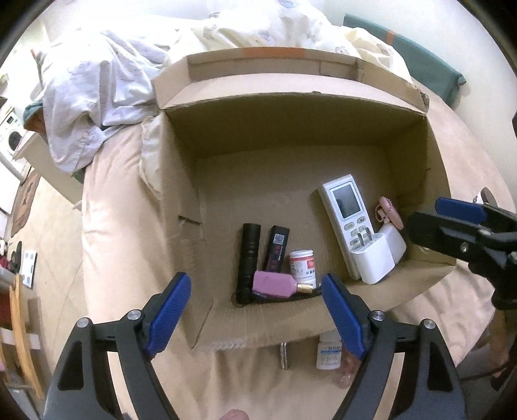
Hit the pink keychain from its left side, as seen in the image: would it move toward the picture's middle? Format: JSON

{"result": "no"}

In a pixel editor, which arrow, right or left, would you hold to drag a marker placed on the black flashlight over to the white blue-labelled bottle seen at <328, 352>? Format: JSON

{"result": "right"}

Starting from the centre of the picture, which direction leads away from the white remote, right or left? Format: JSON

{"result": "left"}

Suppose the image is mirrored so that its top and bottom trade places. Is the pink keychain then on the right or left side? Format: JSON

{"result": "right"}

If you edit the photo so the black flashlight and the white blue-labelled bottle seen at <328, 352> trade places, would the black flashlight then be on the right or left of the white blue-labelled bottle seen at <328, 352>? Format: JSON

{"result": "right"}

